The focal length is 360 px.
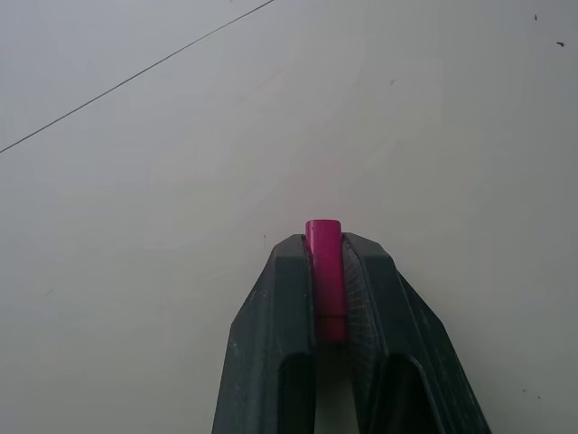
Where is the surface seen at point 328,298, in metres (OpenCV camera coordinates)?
(0.009, 0.019, 0.084)

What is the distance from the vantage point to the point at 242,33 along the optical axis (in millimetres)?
154

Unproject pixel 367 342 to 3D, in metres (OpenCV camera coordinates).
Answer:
(0.015, 0.023, 0.067)

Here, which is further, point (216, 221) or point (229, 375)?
point (216, 221)

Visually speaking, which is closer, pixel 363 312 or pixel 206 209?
pixel 363 312

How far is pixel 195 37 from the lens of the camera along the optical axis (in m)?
0.153

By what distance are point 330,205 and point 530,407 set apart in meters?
0.074

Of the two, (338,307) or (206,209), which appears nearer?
(338,307)

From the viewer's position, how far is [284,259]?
76 mm

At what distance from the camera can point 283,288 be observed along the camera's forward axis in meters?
0.069

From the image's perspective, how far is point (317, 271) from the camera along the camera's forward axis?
88 mm

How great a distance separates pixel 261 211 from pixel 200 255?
24 mm

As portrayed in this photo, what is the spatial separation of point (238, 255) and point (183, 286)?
0.059 feet

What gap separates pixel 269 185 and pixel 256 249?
2.3 cm

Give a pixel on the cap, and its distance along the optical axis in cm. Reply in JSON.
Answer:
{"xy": [324, 278], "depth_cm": 8.6}

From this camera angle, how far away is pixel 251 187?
0.119 m

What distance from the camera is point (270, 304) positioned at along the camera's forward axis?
0.220 feet

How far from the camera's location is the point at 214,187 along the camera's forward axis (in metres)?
0.119
